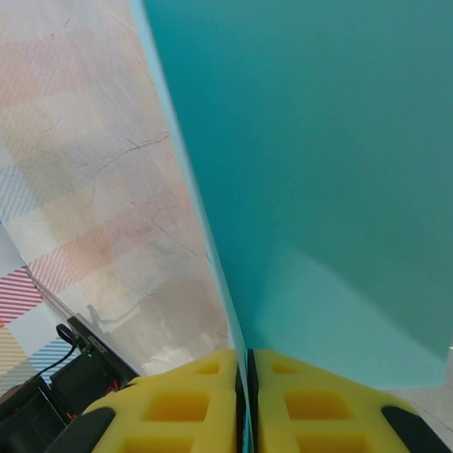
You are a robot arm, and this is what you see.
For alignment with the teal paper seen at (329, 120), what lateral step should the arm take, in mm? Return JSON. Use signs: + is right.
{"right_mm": 18}
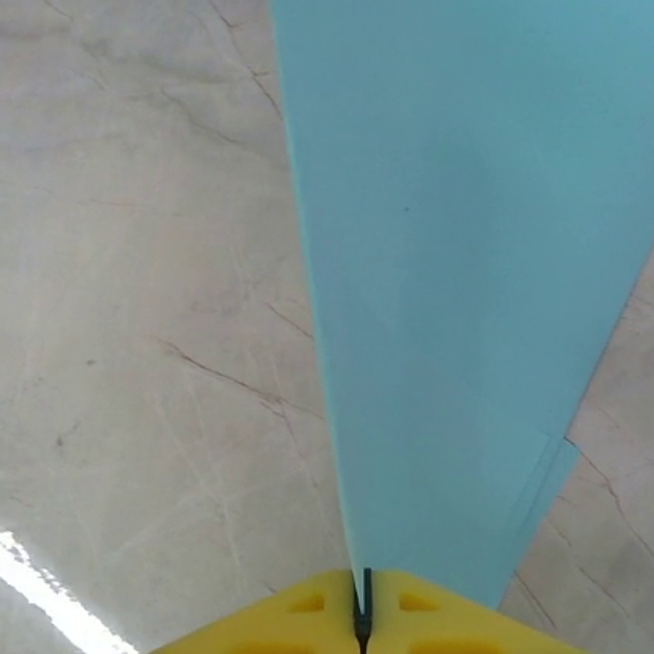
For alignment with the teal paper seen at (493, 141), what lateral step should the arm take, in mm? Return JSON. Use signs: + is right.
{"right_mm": 28}
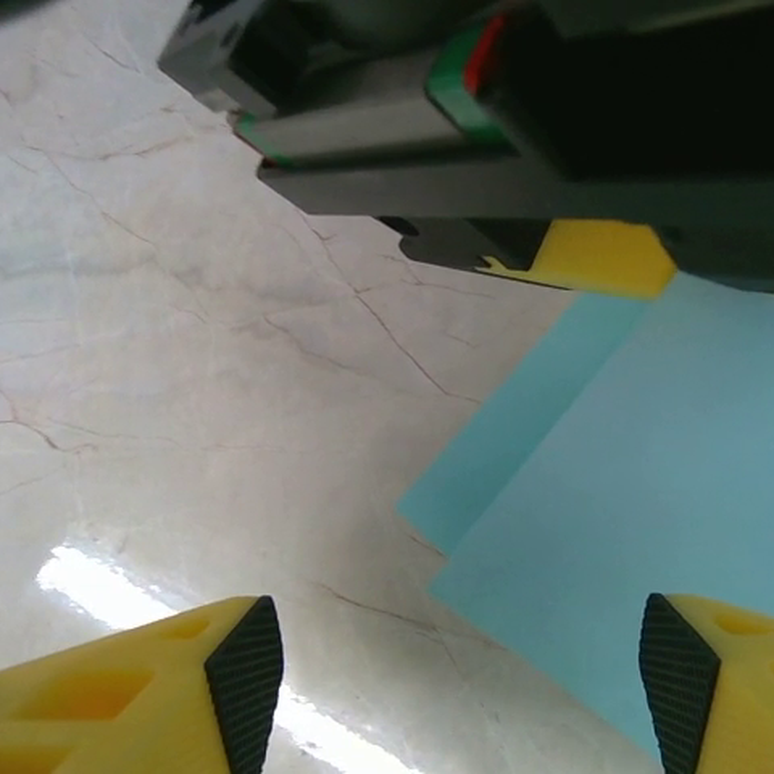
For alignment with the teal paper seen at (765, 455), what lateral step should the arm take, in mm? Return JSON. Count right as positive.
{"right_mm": 67}
